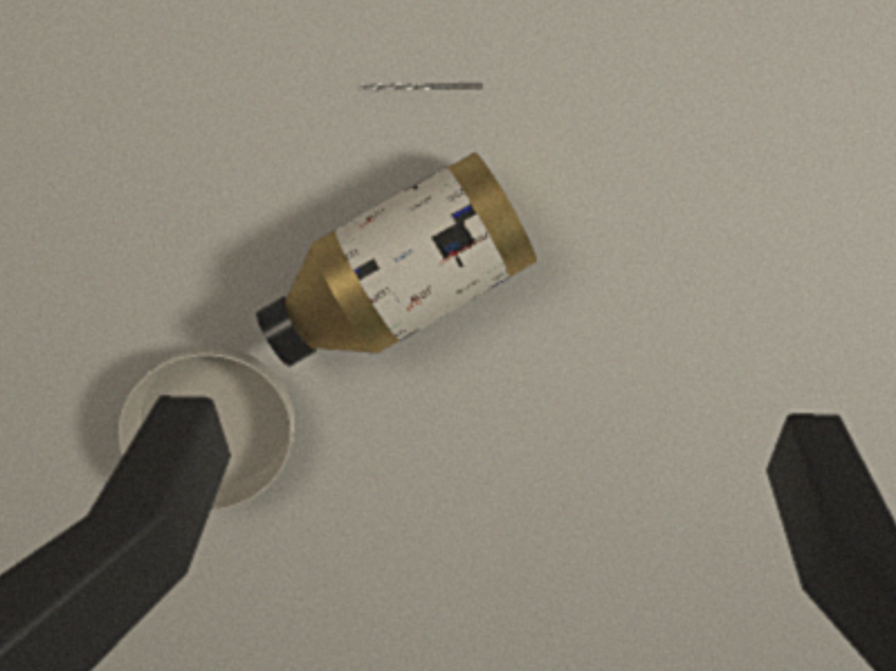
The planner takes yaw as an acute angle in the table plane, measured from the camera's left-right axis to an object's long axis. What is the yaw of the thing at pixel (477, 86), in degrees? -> 3 degrees
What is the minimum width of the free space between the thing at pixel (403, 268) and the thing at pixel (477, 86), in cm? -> 4 cm
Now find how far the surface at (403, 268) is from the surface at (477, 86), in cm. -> 11 cm
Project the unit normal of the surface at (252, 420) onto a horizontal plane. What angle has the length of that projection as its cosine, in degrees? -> 90 degrees
